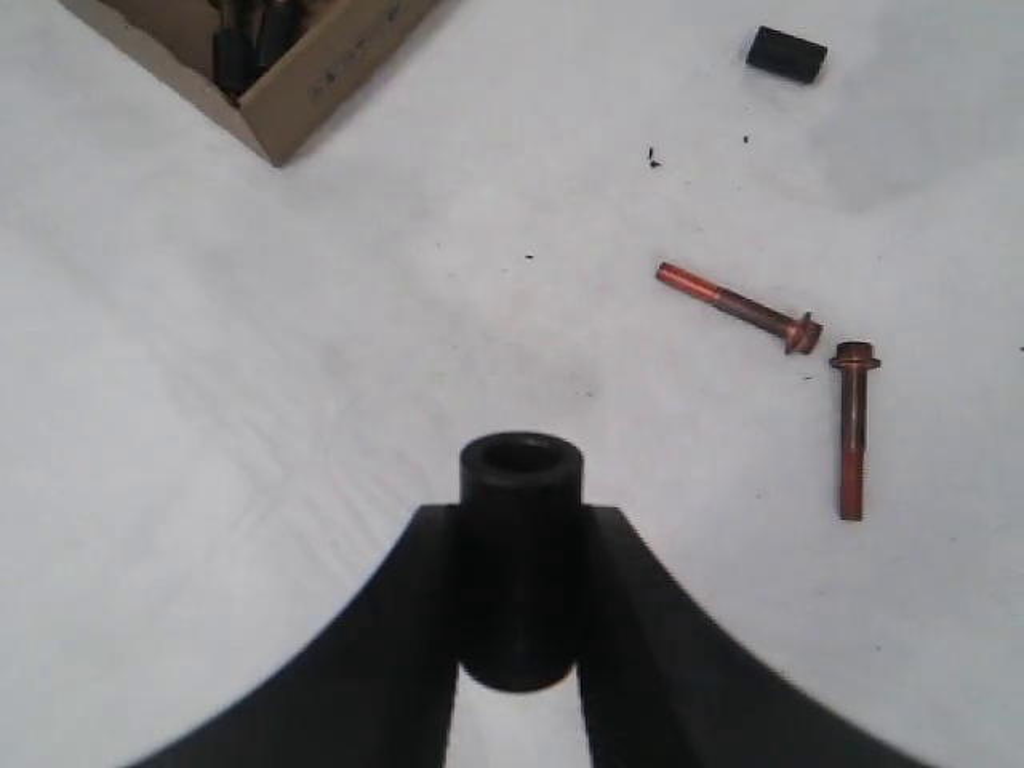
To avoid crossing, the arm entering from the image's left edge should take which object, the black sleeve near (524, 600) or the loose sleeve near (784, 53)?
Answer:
the black sleeve
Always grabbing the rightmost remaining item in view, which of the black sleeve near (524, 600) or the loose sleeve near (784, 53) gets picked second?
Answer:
the black sleeve
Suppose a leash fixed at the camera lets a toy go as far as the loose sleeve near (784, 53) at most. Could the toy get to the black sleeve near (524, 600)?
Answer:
yes
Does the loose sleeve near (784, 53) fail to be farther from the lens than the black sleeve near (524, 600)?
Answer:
no
